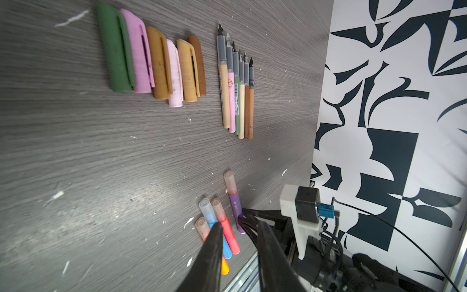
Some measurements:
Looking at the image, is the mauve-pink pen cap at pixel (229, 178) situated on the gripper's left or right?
I'd say left.

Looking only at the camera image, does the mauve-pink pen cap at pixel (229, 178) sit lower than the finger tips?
No.

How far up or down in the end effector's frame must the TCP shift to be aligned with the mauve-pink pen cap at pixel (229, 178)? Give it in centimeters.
Go 8.3 centimeters down.

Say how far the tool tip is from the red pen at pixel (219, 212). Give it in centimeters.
16.3 centimeters from the fingertips.

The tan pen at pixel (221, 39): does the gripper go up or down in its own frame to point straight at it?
Go up.

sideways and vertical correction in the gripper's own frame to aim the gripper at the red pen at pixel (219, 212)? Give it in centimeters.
Move 2.8 centimeters left and 11.5 centimeters down.

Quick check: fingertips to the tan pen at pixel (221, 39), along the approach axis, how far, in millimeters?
Something like 174 millimeters.

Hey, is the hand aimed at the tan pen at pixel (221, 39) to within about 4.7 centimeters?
No.

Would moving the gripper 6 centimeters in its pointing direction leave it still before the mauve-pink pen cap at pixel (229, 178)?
Yes.

